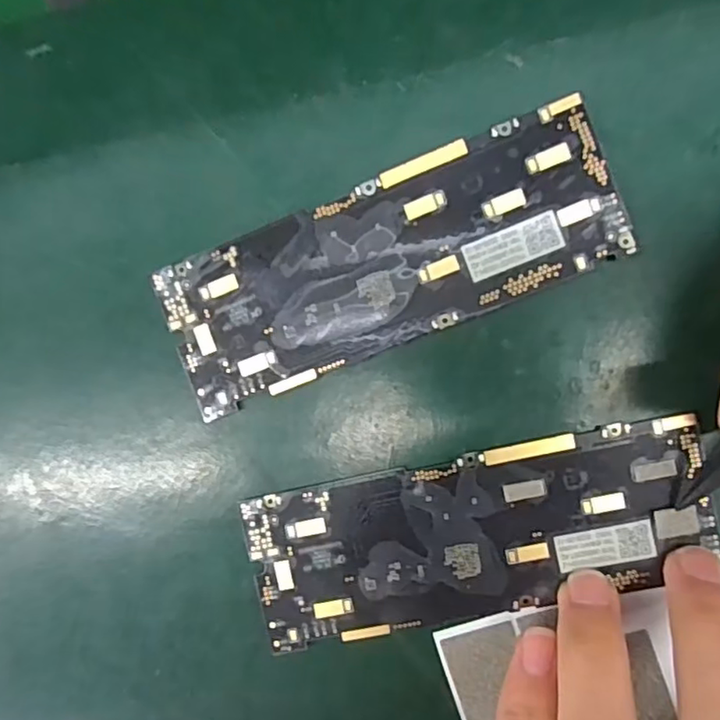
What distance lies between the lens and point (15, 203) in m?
0.184

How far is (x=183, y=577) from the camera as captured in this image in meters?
0.176

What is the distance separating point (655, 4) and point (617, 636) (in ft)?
0.518

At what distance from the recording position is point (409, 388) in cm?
17.0

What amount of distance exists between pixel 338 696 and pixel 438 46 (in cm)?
18.1

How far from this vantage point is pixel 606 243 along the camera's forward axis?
16.1 centimetres

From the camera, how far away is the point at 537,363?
16.6 cm

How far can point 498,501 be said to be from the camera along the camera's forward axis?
0.534 ft

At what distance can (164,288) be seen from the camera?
17.7 cm

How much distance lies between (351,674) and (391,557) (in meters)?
0.037

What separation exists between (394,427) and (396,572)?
4.0 cm

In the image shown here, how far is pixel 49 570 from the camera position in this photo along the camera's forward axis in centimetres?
18.1

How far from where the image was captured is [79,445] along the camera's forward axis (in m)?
0.182

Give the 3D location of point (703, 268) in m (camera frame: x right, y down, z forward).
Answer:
(0.090, -0.023, 0.161)

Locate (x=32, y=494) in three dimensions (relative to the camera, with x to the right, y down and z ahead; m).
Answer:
(-0.100, 0.041, 0.182)

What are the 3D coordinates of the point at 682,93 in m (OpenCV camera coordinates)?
(0.083, -0.068, 0.163)

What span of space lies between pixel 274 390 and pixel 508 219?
0.258ft

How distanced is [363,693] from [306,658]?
0.062 ft
